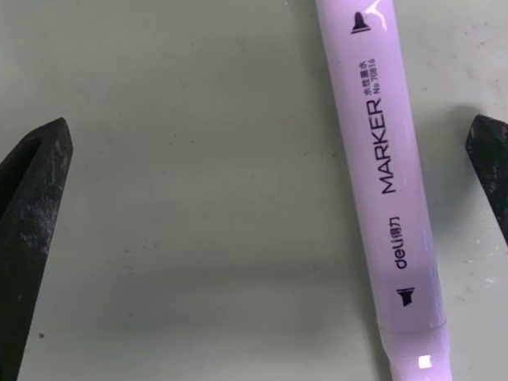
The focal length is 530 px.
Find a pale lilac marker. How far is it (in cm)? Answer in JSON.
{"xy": [372, 127], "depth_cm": 11.5}
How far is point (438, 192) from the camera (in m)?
0.132
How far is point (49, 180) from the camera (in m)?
0.108
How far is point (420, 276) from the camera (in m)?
0.119
